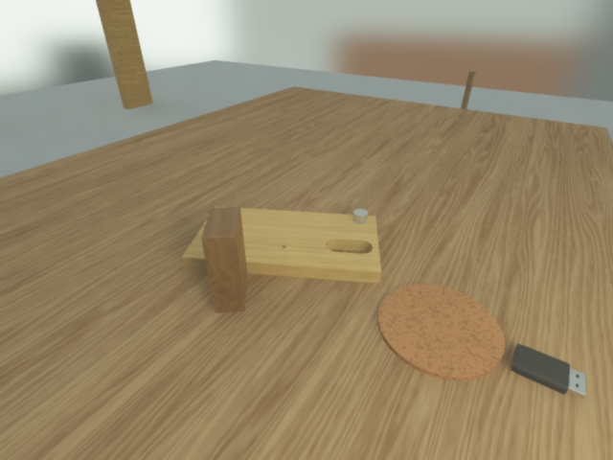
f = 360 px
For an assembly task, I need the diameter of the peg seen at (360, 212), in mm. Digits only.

16

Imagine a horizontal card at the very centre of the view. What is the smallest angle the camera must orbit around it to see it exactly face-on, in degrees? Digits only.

57

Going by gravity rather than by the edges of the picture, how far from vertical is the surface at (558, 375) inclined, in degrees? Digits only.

90

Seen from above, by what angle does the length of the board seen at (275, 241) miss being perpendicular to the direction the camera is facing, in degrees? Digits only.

6

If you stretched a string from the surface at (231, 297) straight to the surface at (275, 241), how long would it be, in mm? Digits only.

92

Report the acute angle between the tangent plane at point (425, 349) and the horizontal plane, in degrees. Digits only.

0

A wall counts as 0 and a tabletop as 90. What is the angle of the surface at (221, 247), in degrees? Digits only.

0

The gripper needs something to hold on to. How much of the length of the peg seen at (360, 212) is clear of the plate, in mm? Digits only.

11

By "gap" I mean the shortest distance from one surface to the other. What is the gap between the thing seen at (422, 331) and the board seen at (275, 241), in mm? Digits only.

18

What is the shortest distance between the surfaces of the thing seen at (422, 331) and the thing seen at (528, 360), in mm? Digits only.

7

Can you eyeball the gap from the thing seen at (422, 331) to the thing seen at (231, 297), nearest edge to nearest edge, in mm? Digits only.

113

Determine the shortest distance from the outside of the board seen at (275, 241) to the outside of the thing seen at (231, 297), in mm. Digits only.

6

